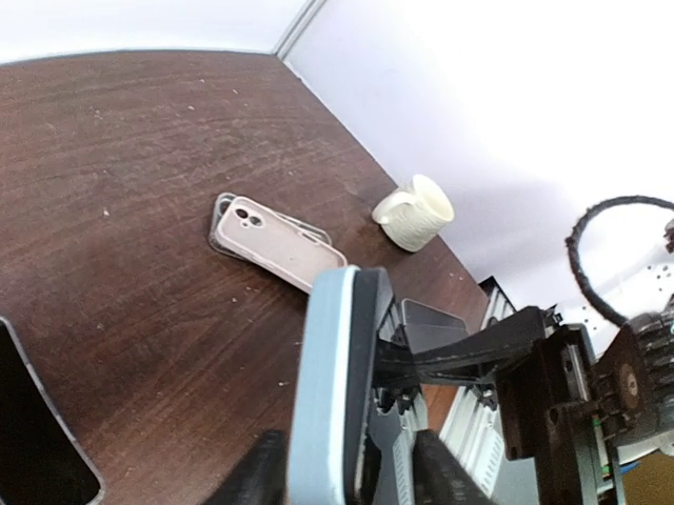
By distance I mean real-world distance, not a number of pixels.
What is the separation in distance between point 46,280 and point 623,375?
1.169 feet

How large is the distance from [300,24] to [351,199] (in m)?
0.473

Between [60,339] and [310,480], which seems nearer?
[310,480]

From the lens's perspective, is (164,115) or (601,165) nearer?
(164,115)

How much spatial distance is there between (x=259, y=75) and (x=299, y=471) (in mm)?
678

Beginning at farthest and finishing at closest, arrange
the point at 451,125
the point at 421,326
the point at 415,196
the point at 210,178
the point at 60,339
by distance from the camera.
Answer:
the point at 451,125
the point at 415,196
the point at 421,326
the point at 210,178
the point at 60,339

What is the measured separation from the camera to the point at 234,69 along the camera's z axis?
55.1 cm

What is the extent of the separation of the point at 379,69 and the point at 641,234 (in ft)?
2.069

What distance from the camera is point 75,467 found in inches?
6.26

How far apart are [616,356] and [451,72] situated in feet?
2.132

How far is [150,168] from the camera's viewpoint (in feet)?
1.103

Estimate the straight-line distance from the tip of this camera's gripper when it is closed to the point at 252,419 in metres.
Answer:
0.211

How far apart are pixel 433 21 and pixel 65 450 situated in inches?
31.74

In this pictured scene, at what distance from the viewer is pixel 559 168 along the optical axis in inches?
22.42

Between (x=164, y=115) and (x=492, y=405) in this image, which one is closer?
(x=164, y=115)

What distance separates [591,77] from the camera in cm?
47.0

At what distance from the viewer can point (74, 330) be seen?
0.213 metres

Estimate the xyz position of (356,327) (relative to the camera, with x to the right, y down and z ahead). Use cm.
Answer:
(0.2, 1.6, 8.8)

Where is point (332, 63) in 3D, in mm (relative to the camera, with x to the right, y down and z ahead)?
(-32, -445, 706)

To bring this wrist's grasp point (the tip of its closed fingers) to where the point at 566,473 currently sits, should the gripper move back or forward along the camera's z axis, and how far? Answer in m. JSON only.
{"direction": "forward", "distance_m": 0.025}

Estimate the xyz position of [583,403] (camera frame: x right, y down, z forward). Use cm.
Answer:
(11.0, 6.5, 13.0)

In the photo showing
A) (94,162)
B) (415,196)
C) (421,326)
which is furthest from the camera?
(415,196)

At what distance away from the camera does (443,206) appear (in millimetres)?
553

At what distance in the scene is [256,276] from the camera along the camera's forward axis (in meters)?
0.357

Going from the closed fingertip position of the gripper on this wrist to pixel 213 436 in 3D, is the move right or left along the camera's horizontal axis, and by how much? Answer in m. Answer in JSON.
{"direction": "left", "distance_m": 0.106}

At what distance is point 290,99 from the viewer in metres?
0.609

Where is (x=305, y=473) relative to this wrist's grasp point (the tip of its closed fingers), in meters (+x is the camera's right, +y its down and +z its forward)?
(-0.009, -0.009, -0.029)
